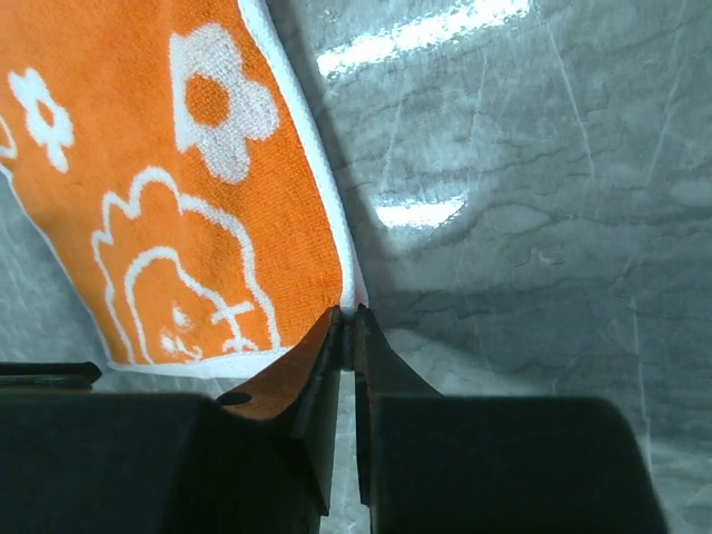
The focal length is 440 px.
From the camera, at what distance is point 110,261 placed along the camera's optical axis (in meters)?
0.242

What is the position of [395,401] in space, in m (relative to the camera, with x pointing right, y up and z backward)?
(0.002, -0.011, -0.035)

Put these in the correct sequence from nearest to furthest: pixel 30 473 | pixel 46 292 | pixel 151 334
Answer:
pixel 30 473 → pixel 151 334 → pixel 46 292

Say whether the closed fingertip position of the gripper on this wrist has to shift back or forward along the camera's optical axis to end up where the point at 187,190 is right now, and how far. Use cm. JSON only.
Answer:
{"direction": "forward", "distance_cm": 2.2}

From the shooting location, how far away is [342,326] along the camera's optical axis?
0.142m

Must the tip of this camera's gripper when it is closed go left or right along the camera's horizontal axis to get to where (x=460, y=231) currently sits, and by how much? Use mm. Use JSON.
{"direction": "right", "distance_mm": 33}

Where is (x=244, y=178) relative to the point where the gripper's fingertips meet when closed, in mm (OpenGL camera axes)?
(-37, 49, -5)

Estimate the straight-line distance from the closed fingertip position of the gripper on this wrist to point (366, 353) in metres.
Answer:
0.048

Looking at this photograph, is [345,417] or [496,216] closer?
[496,216]

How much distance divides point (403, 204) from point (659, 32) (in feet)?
0.234

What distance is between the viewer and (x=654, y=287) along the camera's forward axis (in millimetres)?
103

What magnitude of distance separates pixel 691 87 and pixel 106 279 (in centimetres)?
27.7

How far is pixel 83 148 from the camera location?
207 millimetres

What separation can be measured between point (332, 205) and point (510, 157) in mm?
57

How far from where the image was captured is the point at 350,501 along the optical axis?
219mm

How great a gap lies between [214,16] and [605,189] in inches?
4.78

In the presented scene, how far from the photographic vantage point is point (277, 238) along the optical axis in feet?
0.522

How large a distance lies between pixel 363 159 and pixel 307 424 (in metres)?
0.085

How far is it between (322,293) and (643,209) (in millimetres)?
101

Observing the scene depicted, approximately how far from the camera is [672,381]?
109 millimetres

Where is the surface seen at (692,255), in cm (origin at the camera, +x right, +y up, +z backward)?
(7.3, 0.2, -9.6)

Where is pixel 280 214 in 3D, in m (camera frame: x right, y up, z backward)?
(-0.029, 0.018, -0.153)

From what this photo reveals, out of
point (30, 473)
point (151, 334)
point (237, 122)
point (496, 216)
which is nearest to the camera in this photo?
point (30, 473)

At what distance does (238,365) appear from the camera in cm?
20.7

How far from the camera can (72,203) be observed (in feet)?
0.776

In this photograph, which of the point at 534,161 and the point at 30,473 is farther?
the point at 534,161

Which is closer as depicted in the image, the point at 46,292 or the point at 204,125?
the point at 204,125
